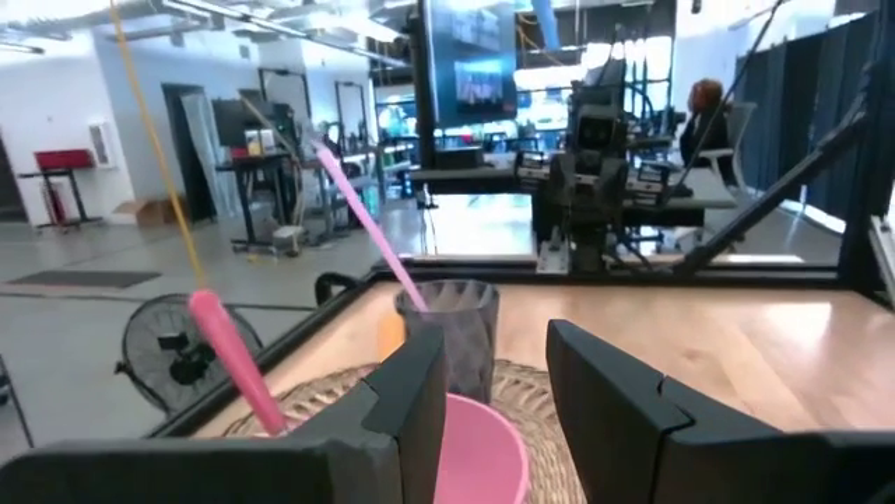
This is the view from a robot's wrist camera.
Query: aim check on the cup at (x=457, y=315), tolerance 5 cm
Yes or no?
Result: no
Query: Measured only along the gripper's pointing direction, how far away from the fingertips is the cup at (x=457, y=315)?
Result: 21.4 cm
